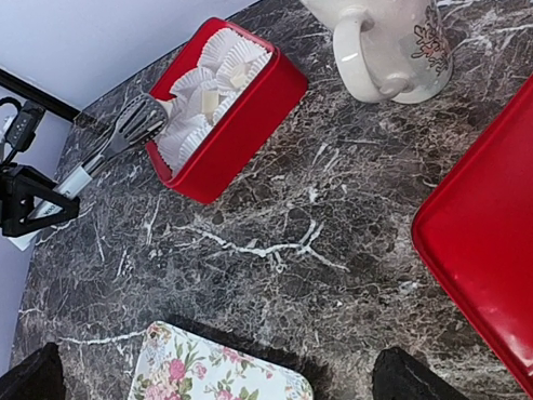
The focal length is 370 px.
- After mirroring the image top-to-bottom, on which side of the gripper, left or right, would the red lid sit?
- right
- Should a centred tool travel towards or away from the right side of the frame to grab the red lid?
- towards
